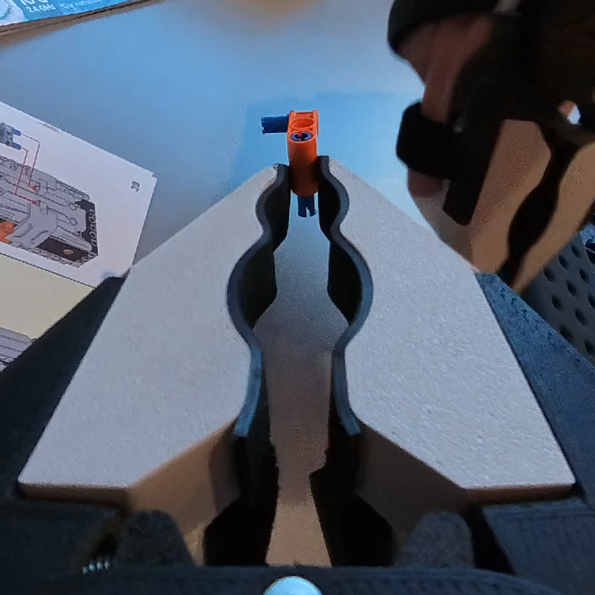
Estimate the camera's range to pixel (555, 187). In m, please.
0.207 m.
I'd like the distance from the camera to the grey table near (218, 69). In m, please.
0.276 m.
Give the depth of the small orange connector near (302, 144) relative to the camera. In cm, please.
13.7 cm.
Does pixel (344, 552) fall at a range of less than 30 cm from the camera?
Yep.
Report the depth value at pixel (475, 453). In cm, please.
7.0 cm.
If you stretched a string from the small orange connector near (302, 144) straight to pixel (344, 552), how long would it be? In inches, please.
5.5 in.
